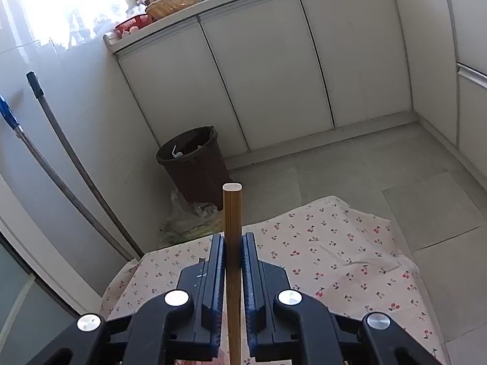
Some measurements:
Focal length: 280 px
How wide is the bin from the gripper's point of view?
Answer:
0.219 metres.
